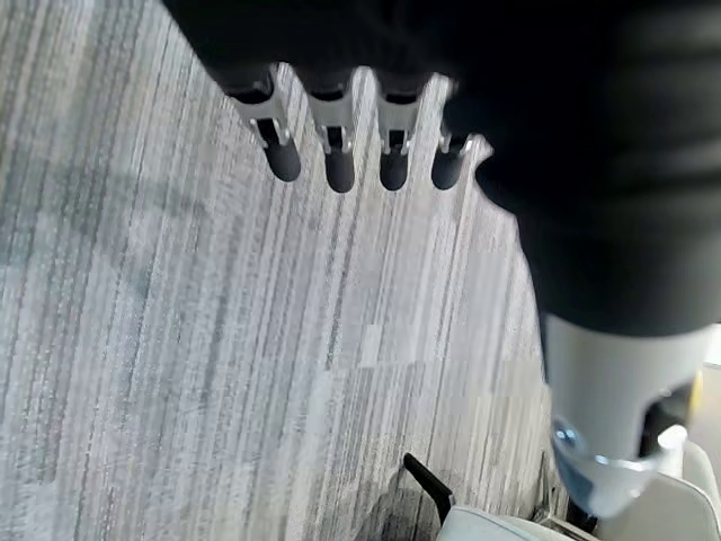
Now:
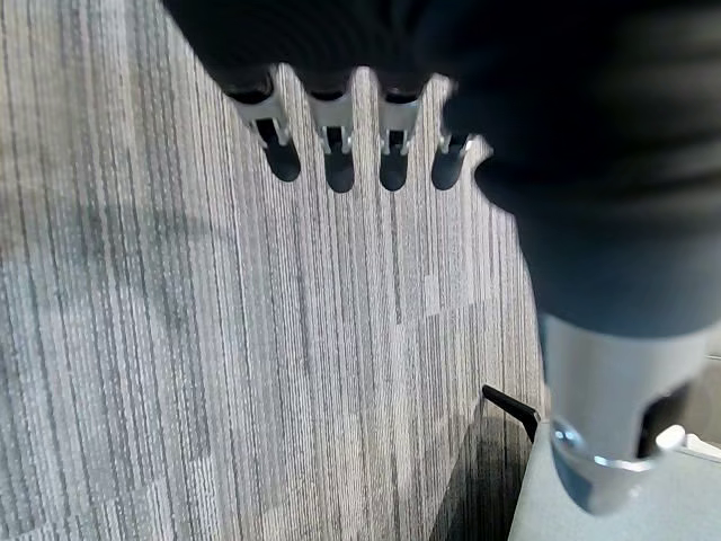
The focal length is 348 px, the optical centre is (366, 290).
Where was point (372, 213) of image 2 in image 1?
[325, 249]
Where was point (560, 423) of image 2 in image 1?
on the gripper
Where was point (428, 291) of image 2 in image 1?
[368, 341]
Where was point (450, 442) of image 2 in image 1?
[355, 511]
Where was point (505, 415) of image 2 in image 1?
[422, 490]
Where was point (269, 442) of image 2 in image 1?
[134, 479]
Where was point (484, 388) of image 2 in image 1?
[407, 456]
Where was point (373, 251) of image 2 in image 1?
[317, 288]
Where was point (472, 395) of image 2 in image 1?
[392, 462]
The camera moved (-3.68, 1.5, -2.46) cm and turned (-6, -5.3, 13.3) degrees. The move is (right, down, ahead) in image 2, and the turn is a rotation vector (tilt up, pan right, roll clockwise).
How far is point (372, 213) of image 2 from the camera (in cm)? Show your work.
Match in image 1: (325, 249)
Lens distortion: small
With the camera's turn undone = (325, 249) rotated by (6, 5.3, -13.3) degrees = (344, 219)
Disparity in x = 344 − 372 = -28 px
Pixels from centre = 344 − 366 = -22 px
Depth = (focal length × move right − pixels from centre × move ahead) / disparity = (348 × (-3.68) − (-22) × (-2.46)) / (-28) = (-1280.64 − 54.12) / (-28) = -1334.76 / (-28) = 47.7 cm
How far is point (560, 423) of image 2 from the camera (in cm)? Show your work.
Match in image 1: it moves with the camera, so can't triangulate
Depth by eye ≈ 8.9 cm
